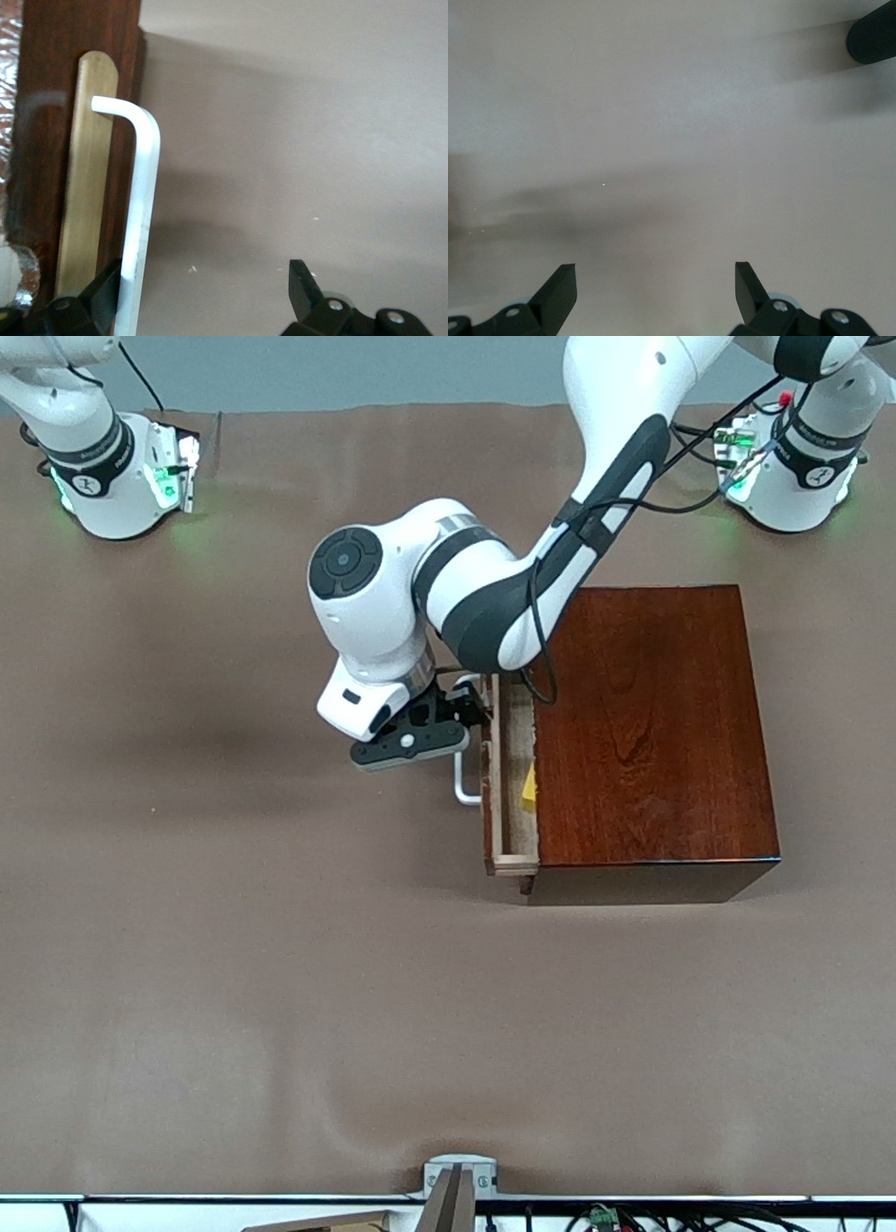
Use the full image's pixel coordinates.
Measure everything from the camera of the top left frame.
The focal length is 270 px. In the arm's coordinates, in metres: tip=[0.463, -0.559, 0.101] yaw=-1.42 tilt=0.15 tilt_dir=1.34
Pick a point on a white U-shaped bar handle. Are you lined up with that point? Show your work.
White U-shaped bar handle: at (139, 209)
Spot straight below the gripper: (232, 228)
Gap right in the picture ~ -0.024 m
Gap up in the picture ~ 0.045 m
Picture right, in the arm's axes = (cos(yaw), sin(yaw)) = (cos(-1.42), sin(-1.42)) = (0.150, -0.989)
Picture up, in the arm's axes = (-sin(yaw), cos(yaw)) = (0.989, 0.150)
Move = gap right * picture right + gap up * picture up = -0.024 * (0.150, -0.989) + 0.045 * (0.989, 0.150) = (0.041, 0.030) m
Goal = tip + move = (0.463, -0.559) + (0.041, 0.030) = (0.504, -0.529) m
Length of the move = sqrt(0.041**2 + 0.030**2) = 0.051 m
Lined up (within 0.02 m)? 0.051 >= 0.02, so no
